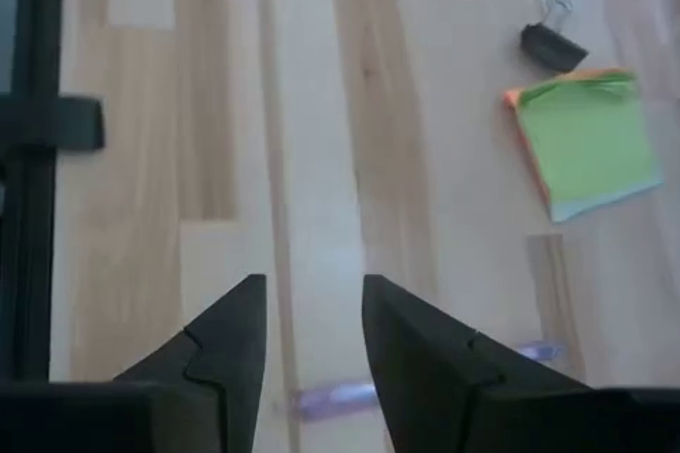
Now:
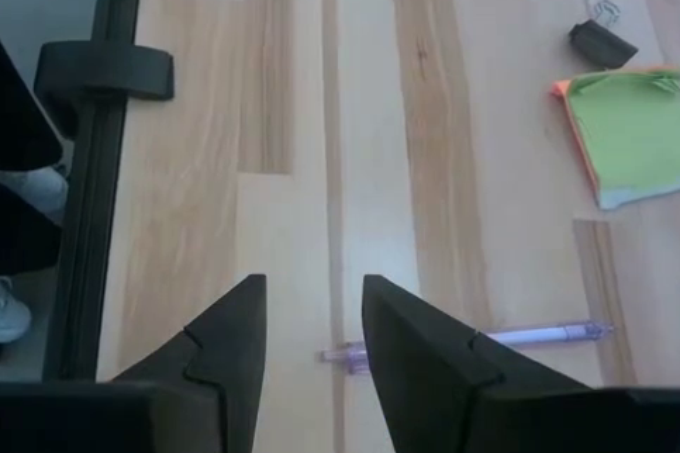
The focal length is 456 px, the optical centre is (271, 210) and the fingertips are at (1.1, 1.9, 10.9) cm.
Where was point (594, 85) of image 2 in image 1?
[544, 95]
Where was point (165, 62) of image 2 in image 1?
[93, 113]
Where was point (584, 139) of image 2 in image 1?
[536, 152]
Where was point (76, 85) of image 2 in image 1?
[3, 144]
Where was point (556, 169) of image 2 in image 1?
[509, 184]
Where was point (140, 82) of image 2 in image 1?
[68, 137]
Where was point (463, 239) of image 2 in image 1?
[416, 268]
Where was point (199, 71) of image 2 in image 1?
[130, 113]
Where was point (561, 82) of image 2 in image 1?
[511, 91]
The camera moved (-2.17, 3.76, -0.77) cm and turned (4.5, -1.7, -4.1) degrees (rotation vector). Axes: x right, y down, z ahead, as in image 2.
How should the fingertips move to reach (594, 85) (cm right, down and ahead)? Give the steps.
In image 1: (544, 95)
Lens distortion: small
Corrected for the turn = (544, 95) rotated by (-4.5, 1.7, 4.1) degrees = (565, 151)
Disparity in y = 151 − 85 = 66 px
Pixels from centre = 151 − 210 = -59 px
Depth = (focal length × move down − pixels from centre × move ahead) / disparity = (456 × 3.76 − (-59) × (-0.77)) / 66 = (1714.56 − 45.43) / 66 = 1669.13 / 66 = 25.3 cm
Right of the camera ≈ 18.2 cm
Down from the camera ≈ -7.0 cm
From the fingertips = (right, down, depth) − fingertips = (18.2, -7.0, 25.3) − (1.1, 1.9, 10.9) = (17.1, -8.9, 14.4) cm
Would the fingertips close on that exact spot? no
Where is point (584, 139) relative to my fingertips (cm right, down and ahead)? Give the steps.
In image 1: (536, 152)
Lens distortion: small
Corrected for the turn = (536, 152) rotated by (-4.5, 1.7, 4.1) degrees = (555, 207)
Disparity in y = 207 − 139 = 68 px
Pixels from centre = 207 − 210 = -3 px
Depth = (focal length × move down − pixels from centre × move ahead) / disparity = (456 × 3.76 − (-3) × (-0.77)) / 68 = (1714.56 − 2.31) / 68 = 1712.25 / 68 = 25.2 cm
Right of the camera ≈ 17.6 cm
Down from the camera ≈ -3.9 cm
From the fingertips = (right, down, depth) − fingertips = (17.6, -3.9, 25.2) − (1.1, 1.9, 10.9) = (16.5, -5.8, 14.3) cm
Would the fingertips close on that exact spot? no
